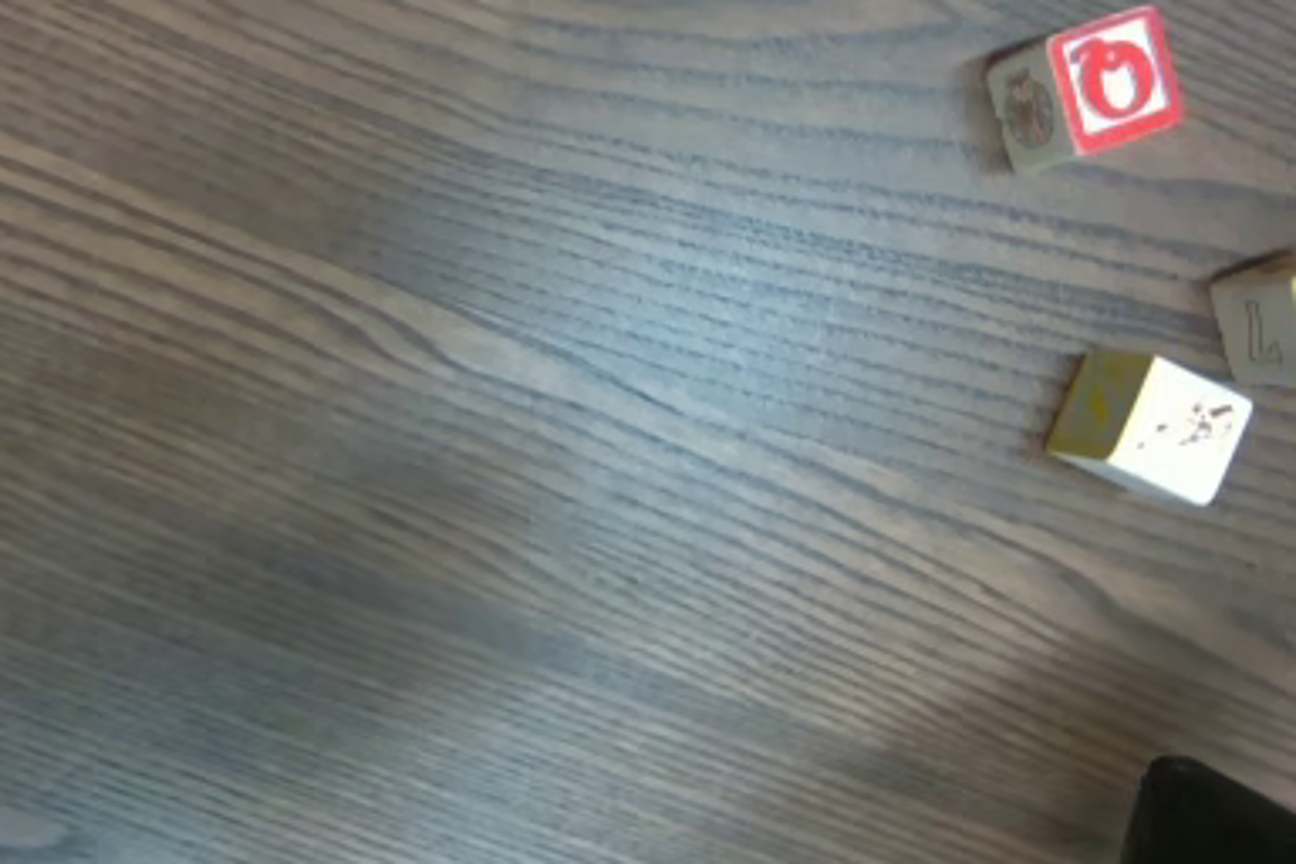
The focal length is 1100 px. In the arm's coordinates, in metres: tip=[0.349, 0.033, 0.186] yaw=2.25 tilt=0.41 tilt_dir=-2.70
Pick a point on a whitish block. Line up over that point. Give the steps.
Whitish block: pixel (1149, 423)
Spot straight below the gripper: (449, 516)
Error right in the picture ~ 0.173 m
Error up in the picture ~ 0.028 m
Picture right, in the arm's axes = (cos(yaw), sin(yaw)) = (cos(2.25), sin(2.25)) = (-0.628, 0.778)
Picture up, in the arm's axes = (-sin(yaw), cos(yaw)) = (-0.778, -0.628)
Move = error right * picture right + error up * picture up = 0.173 * (-0.628, 0.778) + 0.028 * (-0.778, -0.628) = (-0.130, 0.117) m
Goal = tip + move = (0.349, 0.033) + (-0.130, 0.117) = (0.219, 0.150) m
Length of the move = sqrt((-0.130)**2 + 0.117**2) = 0.175 m
Lined up already (within 0.02 m)? 0.175 >= 0.02, so no
